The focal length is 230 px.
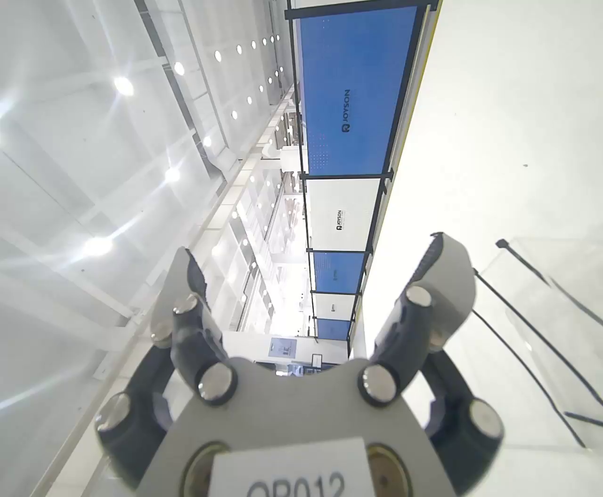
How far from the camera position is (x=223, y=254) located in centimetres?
538.9

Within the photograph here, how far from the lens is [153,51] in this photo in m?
3.022

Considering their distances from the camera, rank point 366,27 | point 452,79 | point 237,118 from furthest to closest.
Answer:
point 237,118, point 366,27, point 452,79

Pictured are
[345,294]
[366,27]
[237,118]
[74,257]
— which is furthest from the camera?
[237,118]

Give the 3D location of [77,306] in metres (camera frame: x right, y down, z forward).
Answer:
(-3.235, 0.971, 2.923)

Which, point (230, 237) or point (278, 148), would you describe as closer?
point (230, 237)

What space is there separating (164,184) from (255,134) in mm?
3116

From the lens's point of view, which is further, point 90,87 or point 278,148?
point 278,148

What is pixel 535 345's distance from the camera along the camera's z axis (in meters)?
0.155

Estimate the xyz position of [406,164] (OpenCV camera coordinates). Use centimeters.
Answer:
(19.6, -14.2, 41.3)

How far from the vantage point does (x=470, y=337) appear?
0.227 m

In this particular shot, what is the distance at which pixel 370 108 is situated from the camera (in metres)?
2.022

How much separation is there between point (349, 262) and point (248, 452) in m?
3.565

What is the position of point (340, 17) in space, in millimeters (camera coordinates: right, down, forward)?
(254, -1653, 1578)

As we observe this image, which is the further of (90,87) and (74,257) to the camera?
(74,257)

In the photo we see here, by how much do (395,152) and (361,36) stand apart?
1035mm

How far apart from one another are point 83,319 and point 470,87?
4.438 m

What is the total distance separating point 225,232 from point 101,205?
8.578ft

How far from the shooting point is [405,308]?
0.247ft

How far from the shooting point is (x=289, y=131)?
659.9 cm

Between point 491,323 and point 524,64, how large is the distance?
219mm

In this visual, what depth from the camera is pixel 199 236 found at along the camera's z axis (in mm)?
4772

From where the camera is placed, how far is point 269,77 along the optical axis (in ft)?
19.050
